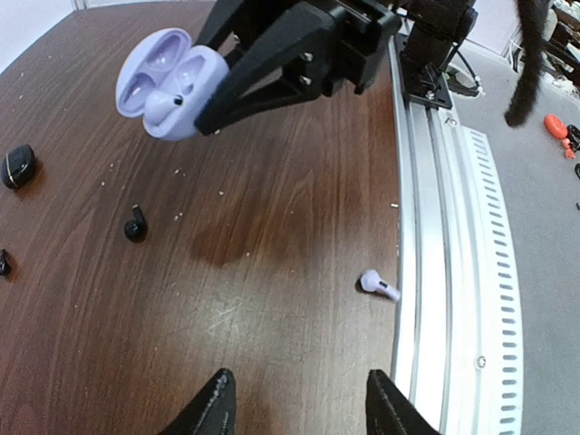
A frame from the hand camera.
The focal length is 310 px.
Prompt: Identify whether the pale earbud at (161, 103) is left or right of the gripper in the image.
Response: left

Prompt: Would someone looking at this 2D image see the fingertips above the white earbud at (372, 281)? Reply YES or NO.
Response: NO

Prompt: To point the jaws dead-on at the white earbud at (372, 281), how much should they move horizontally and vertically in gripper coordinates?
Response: right by 5.4 centimeters and down by 4.4 centimeters

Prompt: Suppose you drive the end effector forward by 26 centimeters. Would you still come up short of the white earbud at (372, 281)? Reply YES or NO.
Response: NO

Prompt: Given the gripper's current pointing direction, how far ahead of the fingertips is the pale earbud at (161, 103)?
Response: 6.8 centimeters

